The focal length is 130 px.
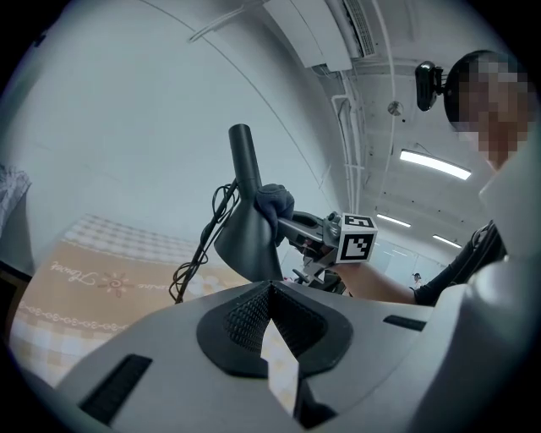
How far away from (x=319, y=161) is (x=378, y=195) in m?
3.548

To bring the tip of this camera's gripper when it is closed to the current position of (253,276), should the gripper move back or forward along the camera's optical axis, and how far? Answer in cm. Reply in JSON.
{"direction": "forward", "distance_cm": 7.3}

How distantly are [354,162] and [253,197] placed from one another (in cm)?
264.7

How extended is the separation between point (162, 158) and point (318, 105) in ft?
7.326

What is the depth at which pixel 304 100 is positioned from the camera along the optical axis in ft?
4.379

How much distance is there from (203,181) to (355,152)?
90.27 inches

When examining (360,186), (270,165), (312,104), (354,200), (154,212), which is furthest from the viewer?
(354,200)

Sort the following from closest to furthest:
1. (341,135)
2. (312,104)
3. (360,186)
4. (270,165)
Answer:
(270,165), (312,104), (341,135), (360,186)

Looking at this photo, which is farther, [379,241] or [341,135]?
[379,241]

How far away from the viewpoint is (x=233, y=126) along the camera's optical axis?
0.694ft

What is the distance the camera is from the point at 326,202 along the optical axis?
292.4cm

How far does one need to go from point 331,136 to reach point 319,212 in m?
1.636

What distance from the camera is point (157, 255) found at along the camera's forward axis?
486 millimetres

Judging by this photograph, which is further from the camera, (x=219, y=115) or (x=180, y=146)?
(x=219, y=115)

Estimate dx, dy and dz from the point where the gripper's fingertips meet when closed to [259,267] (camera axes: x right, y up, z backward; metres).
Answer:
(-0.024, -0.024, -0.080)

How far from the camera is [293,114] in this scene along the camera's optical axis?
4.231 ft

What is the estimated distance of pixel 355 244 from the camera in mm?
188

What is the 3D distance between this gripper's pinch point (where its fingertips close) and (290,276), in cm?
218.6

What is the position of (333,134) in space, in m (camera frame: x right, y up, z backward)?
(1.303, 1.730, -2.211)

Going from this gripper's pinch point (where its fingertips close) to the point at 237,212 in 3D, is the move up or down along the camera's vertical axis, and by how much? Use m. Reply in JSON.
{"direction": "up", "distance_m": 0.062}

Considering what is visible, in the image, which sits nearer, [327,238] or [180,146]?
[327,238]

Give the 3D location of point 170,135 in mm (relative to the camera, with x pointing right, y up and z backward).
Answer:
(-625, 515, -599)

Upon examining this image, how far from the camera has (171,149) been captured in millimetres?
633

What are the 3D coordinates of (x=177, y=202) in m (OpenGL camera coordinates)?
(-0.628, 0.104, -0.760)

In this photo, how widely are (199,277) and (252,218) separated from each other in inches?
20.20

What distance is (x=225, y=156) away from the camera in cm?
92.2

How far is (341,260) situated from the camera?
0.202 m
